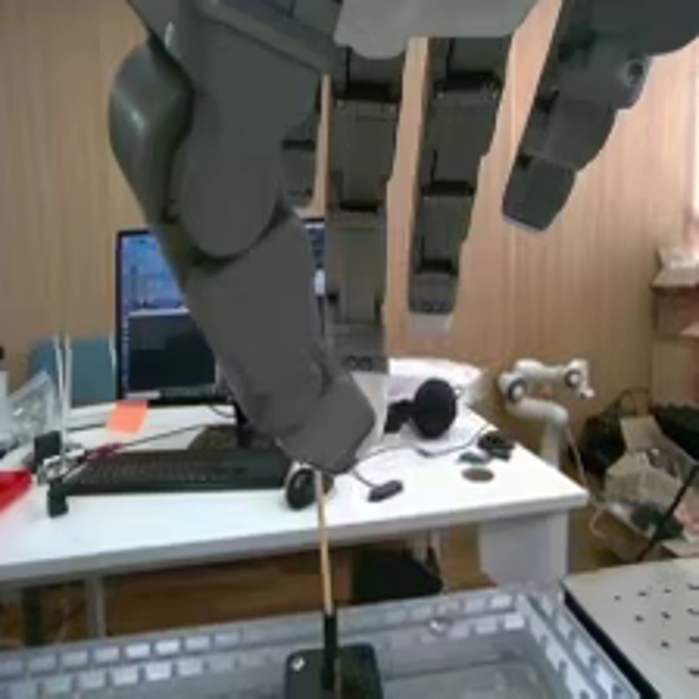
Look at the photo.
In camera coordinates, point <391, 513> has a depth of 0.69 metres.
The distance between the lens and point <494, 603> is 0.38 metres.
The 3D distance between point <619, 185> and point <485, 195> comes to 0.99 metres.
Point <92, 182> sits 2.52 metres from the camera.
